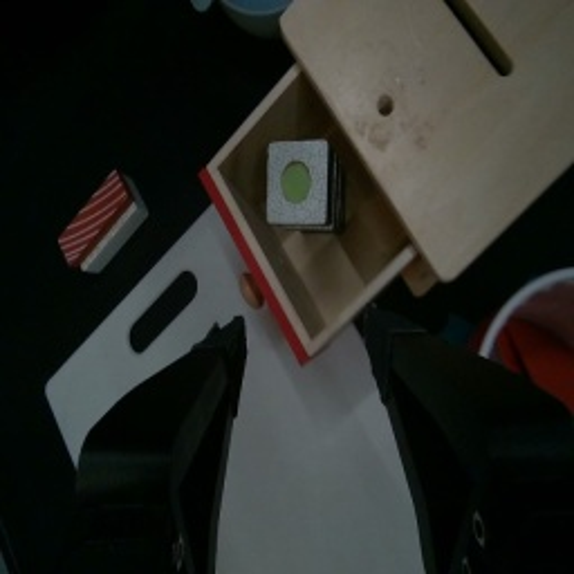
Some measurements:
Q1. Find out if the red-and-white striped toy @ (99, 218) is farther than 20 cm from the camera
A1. Yes.

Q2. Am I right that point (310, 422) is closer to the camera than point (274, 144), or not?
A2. No.

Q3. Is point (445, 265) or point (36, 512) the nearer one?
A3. Point (445, 265).

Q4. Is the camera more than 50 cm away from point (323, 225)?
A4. No.

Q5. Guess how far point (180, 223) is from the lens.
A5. 32.4 cm.

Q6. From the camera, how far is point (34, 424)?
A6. 34.1 cm.

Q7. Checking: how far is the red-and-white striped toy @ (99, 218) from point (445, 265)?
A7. 28.7 cm.

